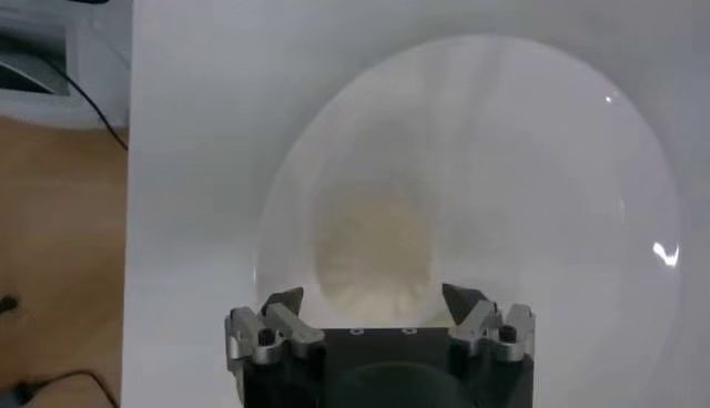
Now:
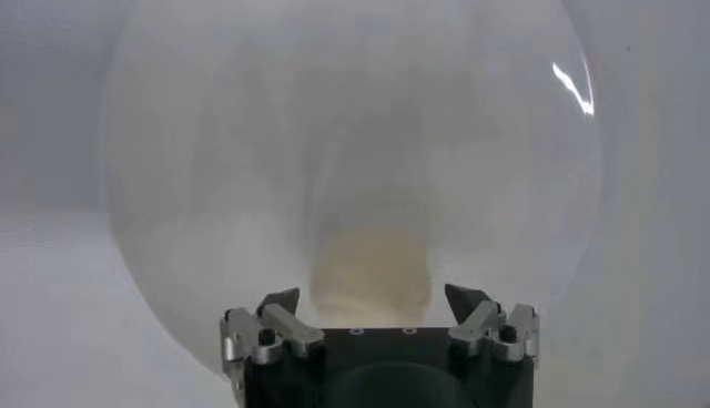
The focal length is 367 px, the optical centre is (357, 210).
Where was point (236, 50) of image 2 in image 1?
[370, 165]
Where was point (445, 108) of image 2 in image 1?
[539, 215]
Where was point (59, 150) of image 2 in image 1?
[215, 238]
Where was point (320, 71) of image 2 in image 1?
[435, 182]
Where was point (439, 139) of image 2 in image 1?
[531, 242]
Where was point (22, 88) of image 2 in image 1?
[195, 188]
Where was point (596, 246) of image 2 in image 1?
[668, 344]
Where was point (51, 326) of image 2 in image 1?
[189, 386]
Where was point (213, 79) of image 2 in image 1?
[349, 188]
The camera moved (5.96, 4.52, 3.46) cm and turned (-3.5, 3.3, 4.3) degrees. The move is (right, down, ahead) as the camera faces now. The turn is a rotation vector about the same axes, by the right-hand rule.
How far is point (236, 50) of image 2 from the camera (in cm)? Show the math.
In image 1: (370, 165)
Lens distortion: small
With the camera's turn undone = (370, 165) rotated by (3.5, -3.3, -4.3) degrees = (345, 142)
Parallax in x = 345 − 236 = 109 px
Pixels from centre = 345 − 357 = -12 px
Depth = (focal length × move right − pixels from centre × move ahead) / parallax = (367 × 5.96 − (-12) × 3.46) / 109 = (2187.32 − (-41.52)) / 109 = 2228.84 / 109 = 20.4 cm
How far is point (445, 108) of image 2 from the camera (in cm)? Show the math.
In image 1: (539, 215)
Lens distortion: small
With the camera's turn undone = (539, 215) rotated by (3.5, -3.3, -4.3) degrees = (513, 180)
Parallax in y = 180 − 108 = 72 px
Pixels from centre = 180 − 210 = -30 px
Depth = (focal length × move down − pixels from centre × move ahead) / parallax = (367 × 4.52 − (-30) × 3.46) / 72 = (1658.84 − (-103.8)) / 72 = 1762.64 / 72 = 24.5 cm
